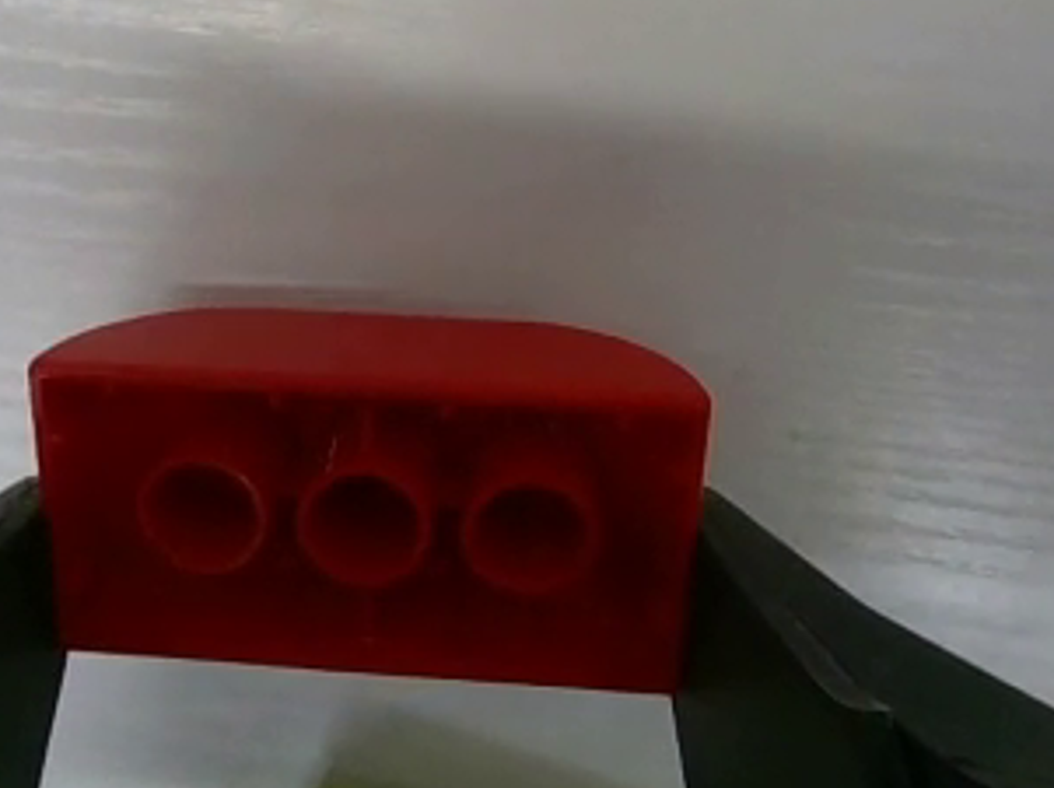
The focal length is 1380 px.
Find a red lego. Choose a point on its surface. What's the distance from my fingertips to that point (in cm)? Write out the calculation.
Where the fingertips would meet: at (365, 517), depth ≈ 14.9 cm
Red lego: at (285, 488), depth ≈ 13.0 cm
Forward = object depth − fingertip depth = 13.0 − 14.9 = -1.9 cm
Right of the fingertips ≈ -0.7 cm
Down from the fingertips ≈ -0.5 cm
Distance = √(forward² + right² + down²) = √((-1.9)² + (-0.7)² + (-0.5)²) = 2.1 cm
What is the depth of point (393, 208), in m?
0.146
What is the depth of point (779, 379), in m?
0.149
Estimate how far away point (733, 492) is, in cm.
15.4
